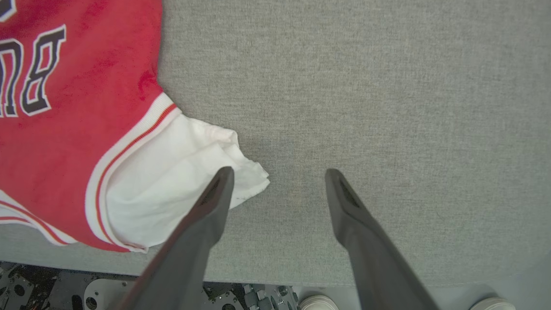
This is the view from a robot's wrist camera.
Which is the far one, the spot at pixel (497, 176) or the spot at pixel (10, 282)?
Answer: The spot at pixel (10, 282)
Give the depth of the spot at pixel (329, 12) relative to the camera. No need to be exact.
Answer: 16 centimeters
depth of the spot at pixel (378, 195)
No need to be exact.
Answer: 19 centimeters
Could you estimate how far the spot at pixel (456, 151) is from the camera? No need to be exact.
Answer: 18 centimeters
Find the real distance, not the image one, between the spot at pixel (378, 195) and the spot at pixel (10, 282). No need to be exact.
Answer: 61 centimeters
